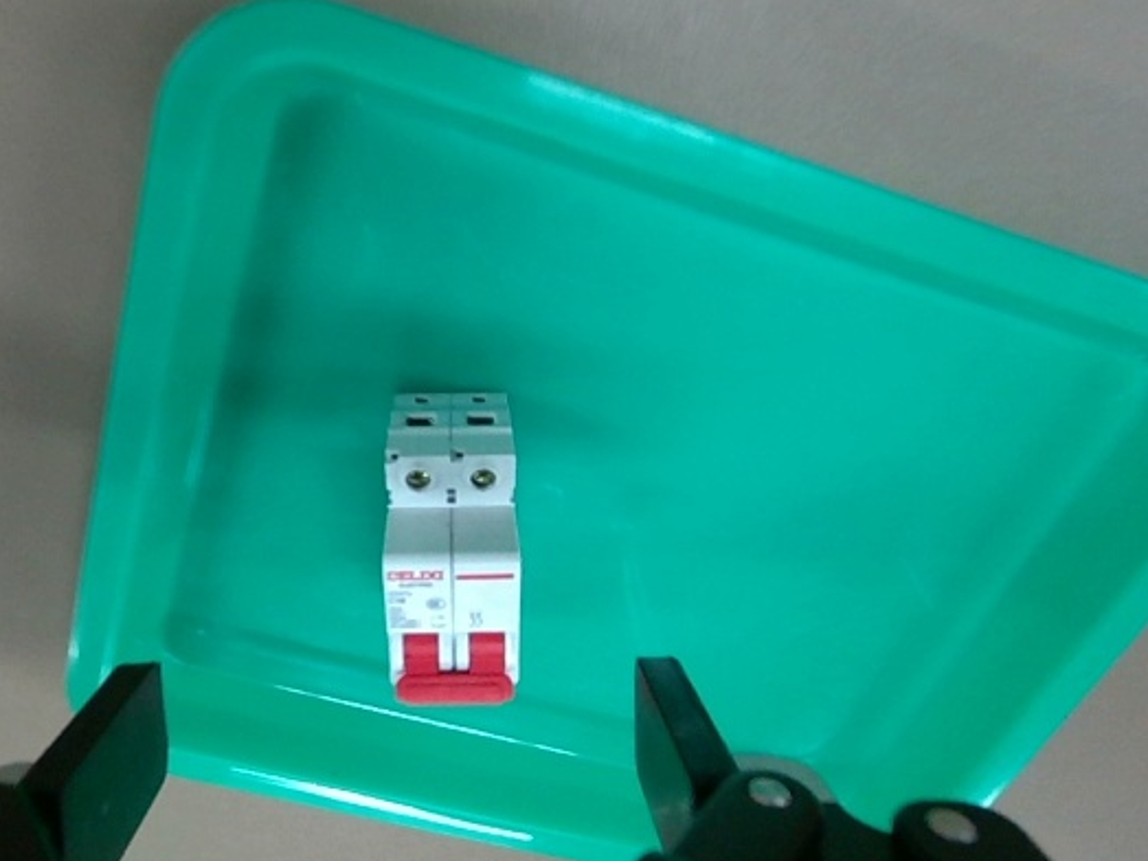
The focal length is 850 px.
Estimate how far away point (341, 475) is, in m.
0.282
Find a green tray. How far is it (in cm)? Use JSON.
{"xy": [833, 420], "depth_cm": 27.3}
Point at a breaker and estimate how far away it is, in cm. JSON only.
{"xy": [453, 574], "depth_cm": 22.0}
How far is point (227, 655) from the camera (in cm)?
31.4
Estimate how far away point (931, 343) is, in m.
0.261
